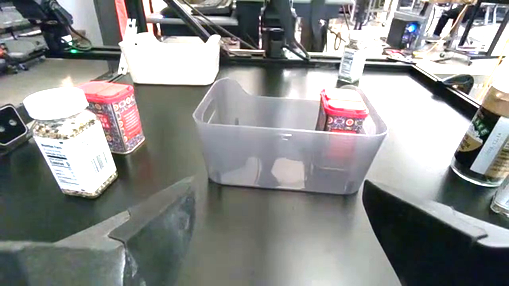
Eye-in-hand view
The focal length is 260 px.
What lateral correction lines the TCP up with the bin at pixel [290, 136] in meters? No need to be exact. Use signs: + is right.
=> 0.02
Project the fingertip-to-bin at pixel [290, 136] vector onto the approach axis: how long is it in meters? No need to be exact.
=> 0.15
